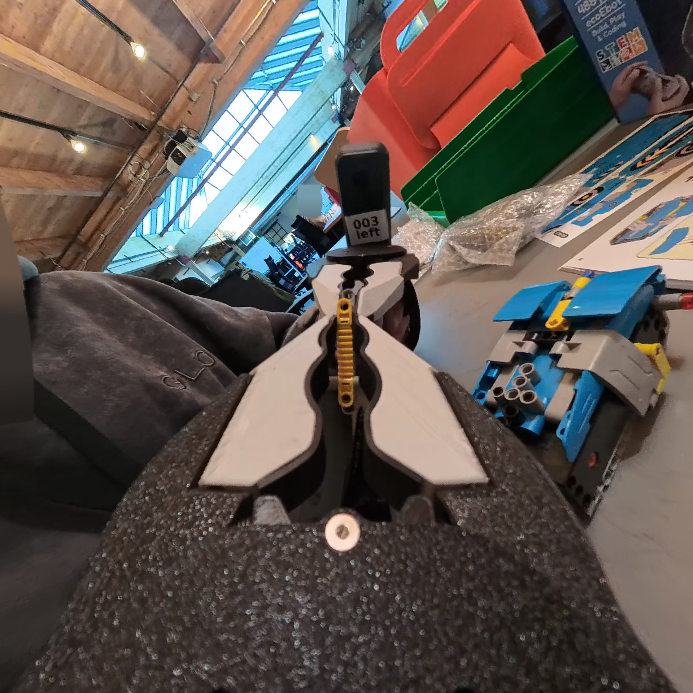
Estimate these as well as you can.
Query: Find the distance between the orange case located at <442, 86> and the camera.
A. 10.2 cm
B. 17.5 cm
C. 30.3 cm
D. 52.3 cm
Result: D. 52.3 cm
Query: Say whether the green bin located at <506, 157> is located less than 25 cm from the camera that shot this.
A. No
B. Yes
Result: A. No
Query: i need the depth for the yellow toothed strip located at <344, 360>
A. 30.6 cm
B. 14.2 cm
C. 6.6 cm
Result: B. 14.2 cm
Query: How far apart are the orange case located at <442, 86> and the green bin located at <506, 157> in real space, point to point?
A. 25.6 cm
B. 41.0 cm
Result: A. 25.6 cm
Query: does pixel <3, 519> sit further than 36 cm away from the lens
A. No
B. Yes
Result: A. No
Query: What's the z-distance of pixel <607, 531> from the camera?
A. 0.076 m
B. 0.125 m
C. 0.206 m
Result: B. 0.125 m
